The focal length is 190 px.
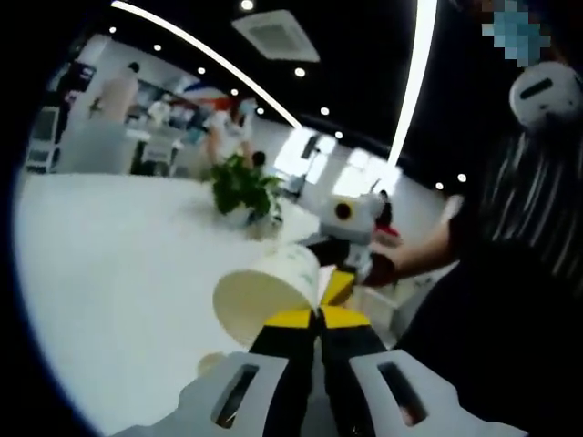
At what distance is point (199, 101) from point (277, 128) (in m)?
2.964

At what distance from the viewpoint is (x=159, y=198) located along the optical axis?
68.8 cm

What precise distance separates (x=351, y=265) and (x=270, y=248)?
0.671 meters

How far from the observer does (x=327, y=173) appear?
5972mm

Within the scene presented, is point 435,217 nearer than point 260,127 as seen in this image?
Yes

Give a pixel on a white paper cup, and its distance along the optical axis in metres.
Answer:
[269,296], 0.101 metres

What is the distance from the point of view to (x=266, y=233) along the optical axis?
0.878 m

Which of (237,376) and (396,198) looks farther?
(396,198)

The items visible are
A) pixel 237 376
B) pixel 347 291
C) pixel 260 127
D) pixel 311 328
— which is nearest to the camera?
pixel 237 376

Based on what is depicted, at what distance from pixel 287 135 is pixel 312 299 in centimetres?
680.1

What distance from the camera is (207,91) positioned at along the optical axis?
402.6 cm

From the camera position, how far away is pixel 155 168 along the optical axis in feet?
6.622

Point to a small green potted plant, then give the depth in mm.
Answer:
(244, 191), 754 mm

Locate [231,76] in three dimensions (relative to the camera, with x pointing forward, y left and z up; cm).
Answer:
(399.4, 229.7, 420.4)

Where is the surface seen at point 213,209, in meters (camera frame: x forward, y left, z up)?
(0.917, 0.513, 0.075)

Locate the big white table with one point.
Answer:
(117, 273)

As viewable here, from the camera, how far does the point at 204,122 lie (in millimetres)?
4194

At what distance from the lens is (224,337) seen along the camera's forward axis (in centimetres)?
32.4

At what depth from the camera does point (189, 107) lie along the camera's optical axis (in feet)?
12.017

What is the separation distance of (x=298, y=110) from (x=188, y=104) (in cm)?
320.0
